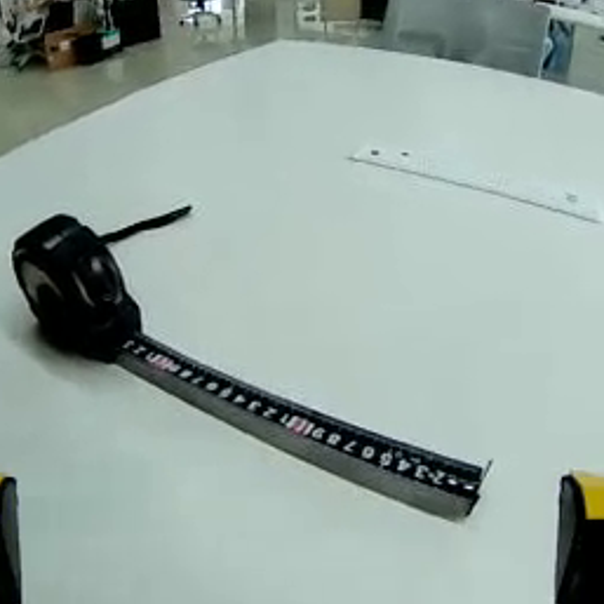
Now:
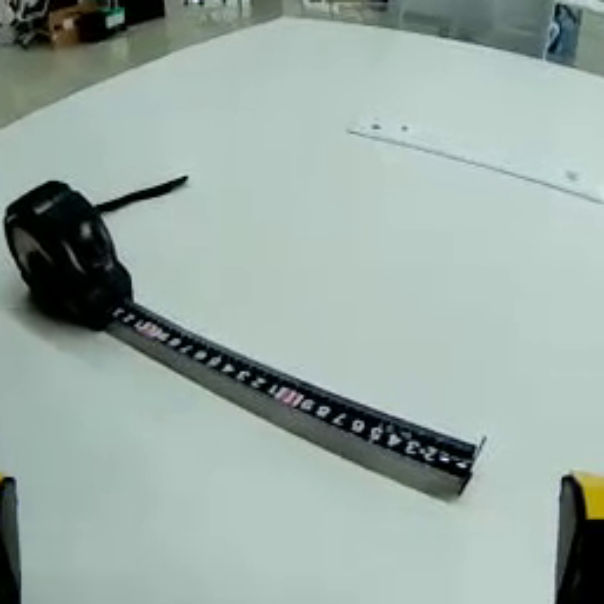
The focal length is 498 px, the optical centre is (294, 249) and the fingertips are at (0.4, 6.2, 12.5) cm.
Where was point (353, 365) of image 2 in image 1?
[359, 389]
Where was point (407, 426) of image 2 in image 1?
[416, 451]
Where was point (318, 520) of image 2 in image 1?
[329, 543]
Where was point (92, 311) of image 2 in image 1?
[103, 343]
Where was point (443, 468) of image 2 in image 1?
[451, 491]
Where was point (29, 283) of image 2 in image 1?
[38, 315]
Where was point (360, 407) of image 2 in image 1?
[370, 434]
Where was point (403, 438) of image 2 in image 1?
[412, 463]
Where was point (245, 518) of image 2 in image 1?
[258, 542]
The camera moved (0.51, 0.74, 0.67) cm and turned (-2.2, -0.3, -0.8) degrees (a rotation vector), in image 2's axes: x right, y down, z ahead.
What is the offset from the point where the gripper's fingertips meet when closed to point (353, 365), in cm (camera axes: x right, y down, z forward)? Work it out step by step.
In image 1: (359, 389)
Lens distortion: small
With the camera's turn undone = (359, 389) rotated by (2.2, 0.3, 0.8) degrees = (359, 370)
Parallax in x = 359 − 353 = 6 px, too small to triangulate
Estimated depth ≈ 28.3 cm
Right of the camera ≈ 3.5 cm
Down from the camera ≈ 6.8 cm
From the fingertips = (right, down, depth) − fingertips = (3.5, 6.8, 28.3) − (0.4, 6.2, 12.5) = (3.1, 0.6, 15.8) cm
Between the fingers? no
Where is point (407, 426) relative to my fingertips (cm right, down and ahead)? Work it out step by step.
In image 1: (416, 451)
Lens distortion: too large to triangulate
Estimated depth ≈ 23.1 cm
Right of the camera ≈ 5.6 cm
Down from the camera ≈ 8.8 cm
From the fingertips = (right, down, depth) − fingertips = (5.6, 8.8, 23.1) − (0.4, 6.2, 12.5) = (5.2, 2.6, 10.6) cm
Between the fingers? no
